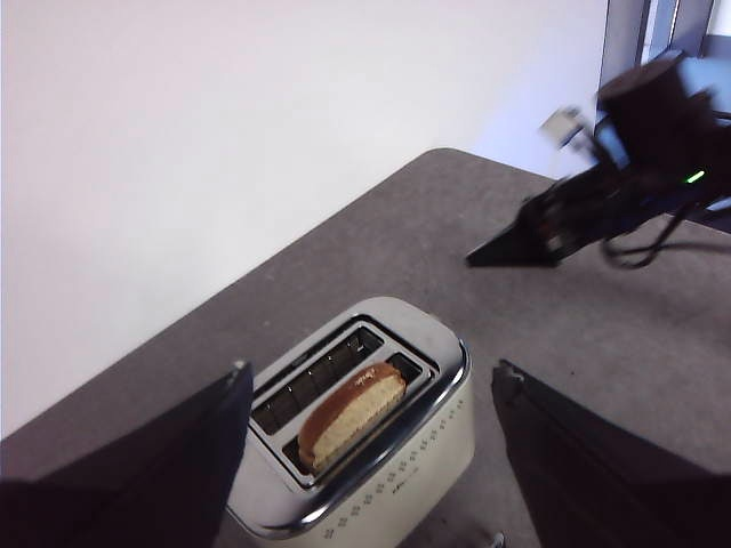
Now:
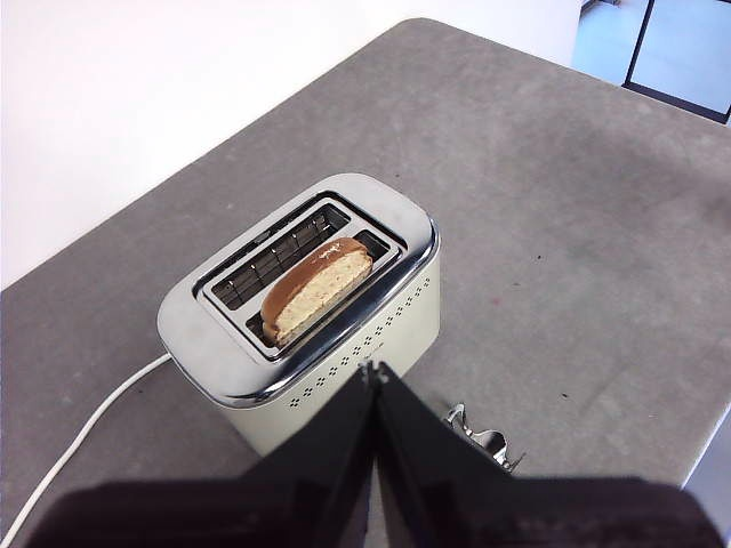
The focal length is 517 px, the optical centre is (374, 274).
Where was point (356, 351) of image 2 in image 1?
[391, 477]
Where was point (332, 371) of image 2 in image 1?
[368, 499]
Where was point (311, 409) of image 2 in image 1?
[347, 540]
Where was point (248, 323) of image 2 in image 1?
[285, 449]
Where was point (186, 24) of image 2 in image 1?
[235, 164]
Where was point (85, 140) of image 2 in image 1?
[138, 267]
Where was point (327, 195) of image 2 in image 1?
[361, 318]
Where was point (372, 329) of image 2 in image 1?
[407, 454]
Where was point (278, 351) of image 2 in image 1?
[313, 478]
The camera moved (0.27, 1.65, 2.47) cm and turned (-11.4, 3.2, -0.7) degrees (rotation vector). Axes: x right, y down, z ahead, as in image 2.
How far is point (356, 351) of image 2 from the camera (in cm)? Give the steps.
Same point in image 1: (391, 477)
Lens distortion: small
With the camera's turn undone = (391, 477) rotated by (11.4, -3.2, 0.7) degrees = (360, 365)
Shift in y = 365 - 351 = 14 px
Pixels from centre = 365 - 274 = 91 px
Depth = (focal length * move down - pixels from centre * move ahead) / shift = (517 * 1.65 - 91 * 2.47) / 14 = (853.05 - 224.77) / 14 = 628.28 / 14 = 44.9 cm
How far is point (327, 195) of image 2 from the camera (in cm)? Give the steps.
Same point in image 1: (361, 318)
Lens distortion: small
With the camera's turn undone = (361, 318) rotated by (11.4, -3.2, 0.7) degrees = (332, 214)
Shift in y = 214 - 195 = 19 px
Pixels from centre = 214 - 274 = -60 px
Depth = (focal length * move down - pixels from centre * move ahead) / shift = (517 * 1.65 - (-60) * 2.47) / 19 = (853.05 - (-148.2)) / 19 = 1001.25 / 19 = 52.7 cm
